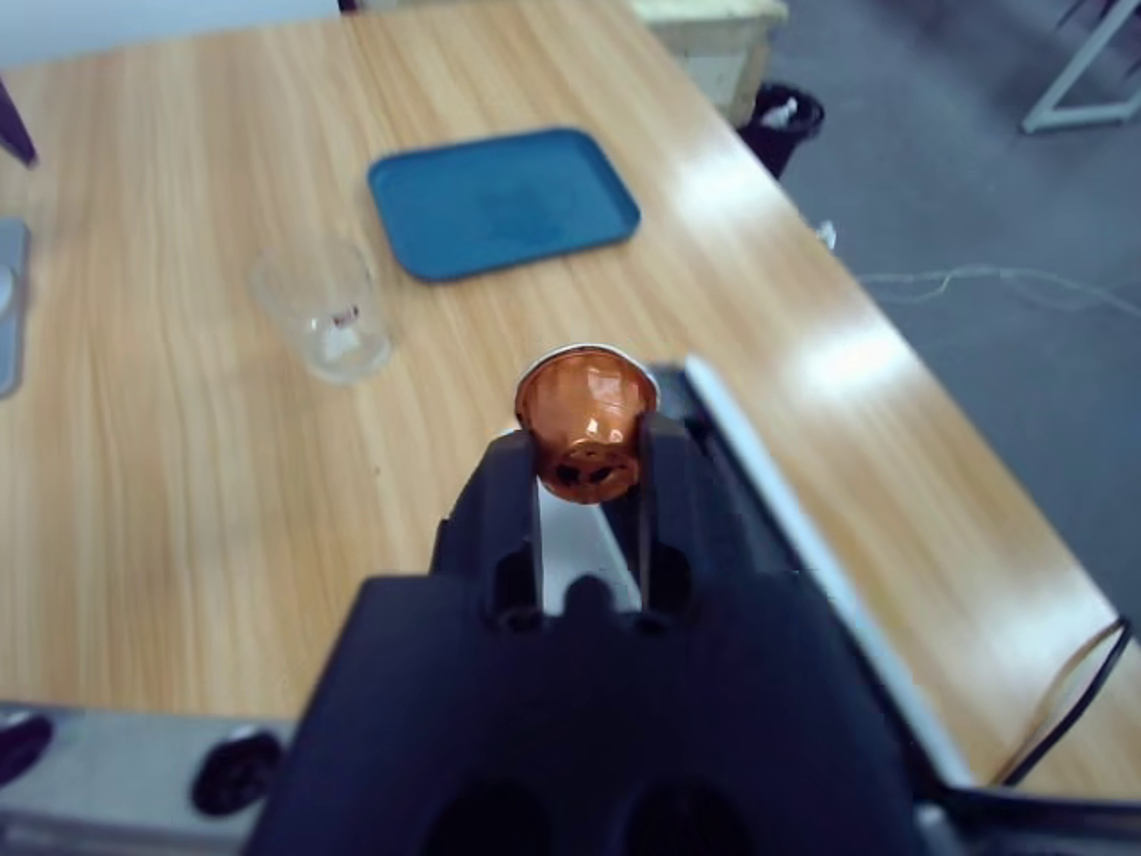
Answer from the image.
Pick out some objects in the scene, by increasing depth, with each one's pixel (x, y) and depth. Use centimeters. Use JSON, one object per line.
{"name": "clear glass cup", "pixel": [321, 293], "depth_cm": 43.8}
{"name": "gray tray", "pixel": [13, 232], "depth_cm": 44.0}
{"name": "blue tray", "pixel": [450, 213], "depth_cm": 50.2}
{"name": "black trash bin", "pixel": [785, 116], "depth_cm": 152.3}

